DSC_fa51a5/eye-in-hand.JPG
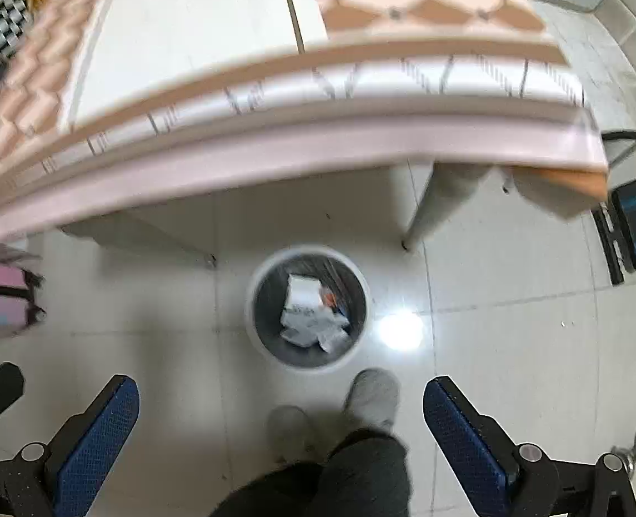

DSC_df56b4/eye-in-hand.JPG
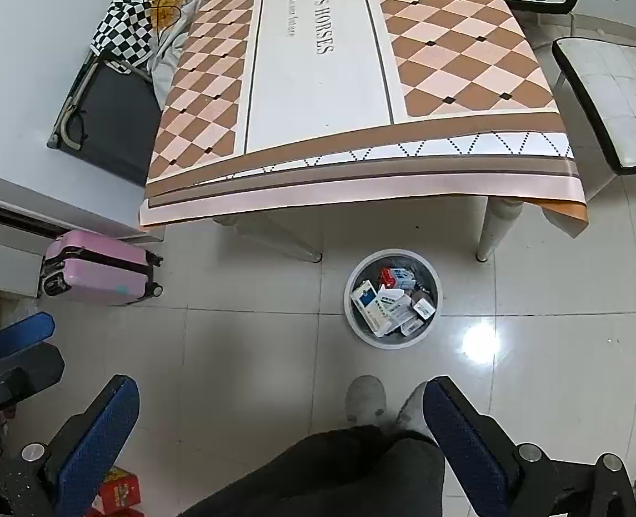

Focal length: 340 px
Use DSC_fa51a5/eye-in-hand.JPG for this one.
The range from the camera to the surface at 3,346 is 98.6cm.
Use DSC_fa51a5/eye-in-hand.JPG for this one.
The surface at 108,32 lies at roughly 27.4cm from the camera.
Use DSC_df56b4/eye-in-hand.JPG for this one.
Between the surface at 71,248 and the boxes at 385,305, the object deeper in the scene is the surface at 71,248.
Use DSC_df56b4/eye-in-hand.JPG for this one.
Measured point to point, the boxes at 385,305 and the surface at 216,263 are 74.7cm apart.
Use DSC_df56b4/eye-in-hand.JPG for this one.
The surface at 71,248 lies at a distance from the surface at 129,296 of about 35.5cm.
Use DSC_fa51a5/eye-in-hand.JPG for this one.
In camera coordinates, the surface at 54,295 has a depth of 99.8cm.
